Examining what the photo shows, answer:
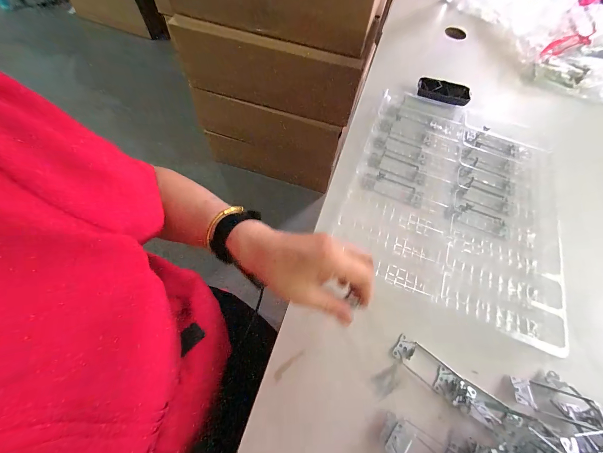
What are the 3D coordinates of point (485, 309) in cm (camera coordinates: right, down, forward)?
(26.4, 11.8, 36.9)

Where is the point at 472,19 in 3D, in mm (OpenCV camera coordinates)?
(500, -602, 748)

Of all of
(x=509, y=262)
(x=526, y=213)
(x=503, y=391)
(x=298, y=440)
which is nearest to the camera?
(x=298, y=440)

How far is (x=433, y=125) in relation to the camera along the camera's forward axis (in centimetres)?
52.0

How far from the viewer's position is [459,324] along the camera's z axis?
36.0 centimetres

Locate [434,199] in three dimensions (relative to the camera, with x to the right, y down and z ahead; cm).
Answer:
(23.2, -4.7, 44.8)

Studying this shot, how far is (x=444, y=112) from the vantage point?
1.733ft

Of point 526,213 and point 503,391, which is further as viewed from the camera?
point 526,213

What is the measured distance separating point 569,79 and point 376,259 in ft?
2.302

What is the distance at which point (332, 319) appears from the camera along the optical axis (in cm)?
35.0

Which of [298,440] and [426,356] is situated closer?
[298,440]

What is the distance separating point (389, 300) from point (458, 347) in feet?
0.342

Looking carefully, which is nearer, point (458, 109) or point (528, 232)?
point (528, 232)

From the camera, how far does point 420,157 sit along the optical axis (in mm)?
489

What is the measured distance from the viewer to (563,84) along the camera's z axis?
24.21 inches

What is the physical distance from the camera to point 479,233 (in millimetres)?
421

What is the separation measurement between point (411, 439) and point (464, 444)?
0.066m

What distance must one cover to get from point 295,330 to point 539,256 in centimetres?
40.8

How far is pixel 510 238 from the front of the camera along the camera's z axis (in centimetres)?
42.1

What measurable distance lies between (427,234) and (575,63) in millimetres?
666

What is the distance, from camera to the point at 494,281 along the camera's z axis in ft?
1.265

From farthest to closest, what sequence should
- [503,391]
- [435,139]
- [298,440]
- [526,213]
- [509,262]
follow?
[435,139] → [526,213] → [509,262] → [503,391] → [298,440]

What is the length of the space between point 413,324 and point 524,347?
0.146 metres
